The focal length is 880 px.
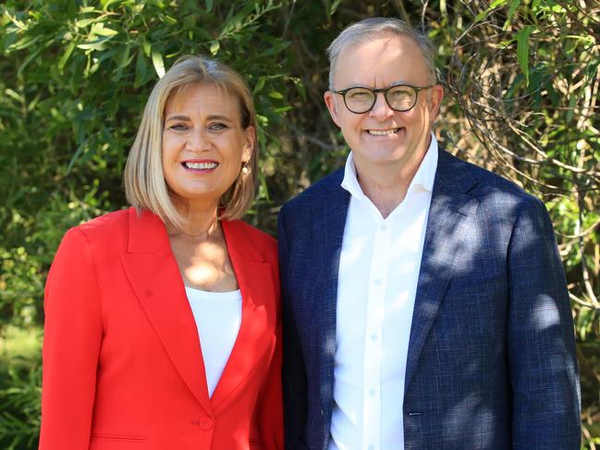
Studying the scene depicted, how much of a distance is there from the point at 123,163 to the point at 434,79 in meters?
2.06

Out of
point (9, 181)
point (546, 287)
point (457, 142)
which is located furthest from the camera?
point (9, 181)

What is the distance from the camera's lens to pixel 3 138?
4.71 metres

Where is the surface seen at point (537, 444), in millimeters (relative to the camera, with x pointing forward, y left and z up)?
(2402, -651, -603)

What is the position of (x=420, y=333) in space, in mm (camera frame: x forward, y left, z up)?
(2422, -332, -299)

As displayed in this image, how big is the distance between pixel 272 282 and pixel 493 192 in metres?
0.78

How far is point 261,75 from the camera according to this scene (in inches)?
142

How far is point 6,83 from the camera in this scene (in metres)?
4.93

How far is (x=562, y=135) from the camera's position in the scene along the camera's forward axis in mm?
3578

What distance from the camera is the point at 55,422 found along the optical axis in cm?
246

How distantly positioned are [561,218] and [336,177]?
118cm

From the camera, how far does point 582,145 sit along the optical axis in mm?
3488

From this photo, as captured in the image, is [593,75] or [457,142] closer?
[593,75]

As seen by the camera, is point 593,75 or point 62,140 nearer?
point 593,75

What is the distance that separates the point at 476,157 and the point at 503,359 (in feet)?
4.51

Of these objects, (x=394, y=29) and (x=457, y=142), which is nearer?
(x=394, y=29)

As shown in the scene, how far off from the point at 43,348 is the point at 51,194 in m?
2.45

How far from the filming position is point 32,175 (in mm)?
4848

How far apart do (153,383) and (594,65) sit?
5.53ft

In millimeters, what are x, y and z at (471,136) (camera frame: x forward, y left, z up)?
(3811, -747, 386)

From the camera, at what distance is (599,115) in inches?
127

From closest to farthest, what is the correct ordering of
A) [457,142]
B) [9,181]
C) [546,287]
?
[546,287], [457,142], [9,181]

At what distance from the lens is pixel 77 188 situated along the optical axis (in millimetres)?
4797
